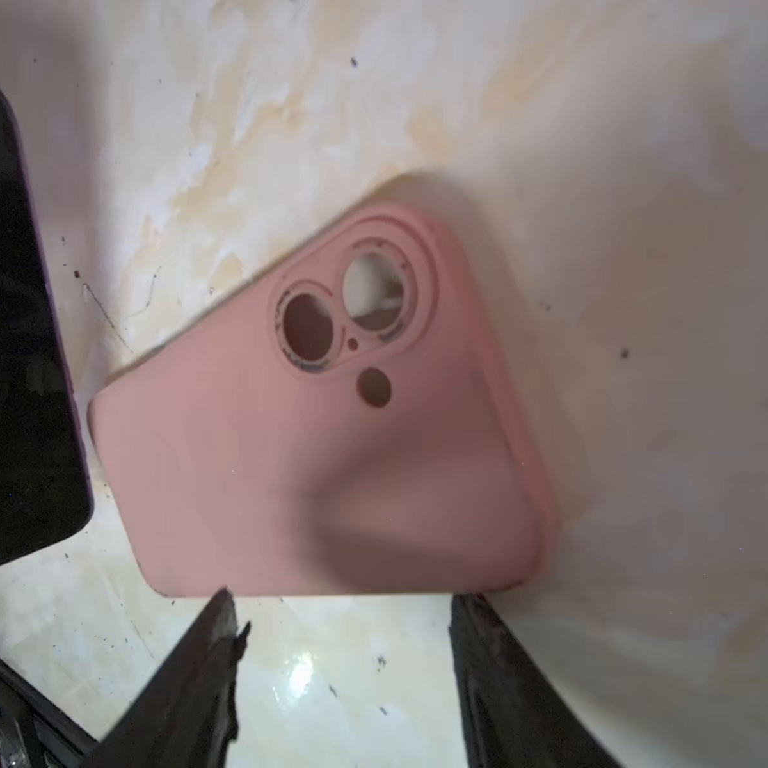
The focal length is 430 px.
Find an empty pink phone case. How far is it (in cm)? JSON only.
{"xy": [278, 452], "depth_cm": 10.9}
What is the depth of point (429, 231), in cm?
7.7
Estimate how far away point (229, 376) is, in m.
0.113
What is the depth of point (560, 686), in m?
0.089
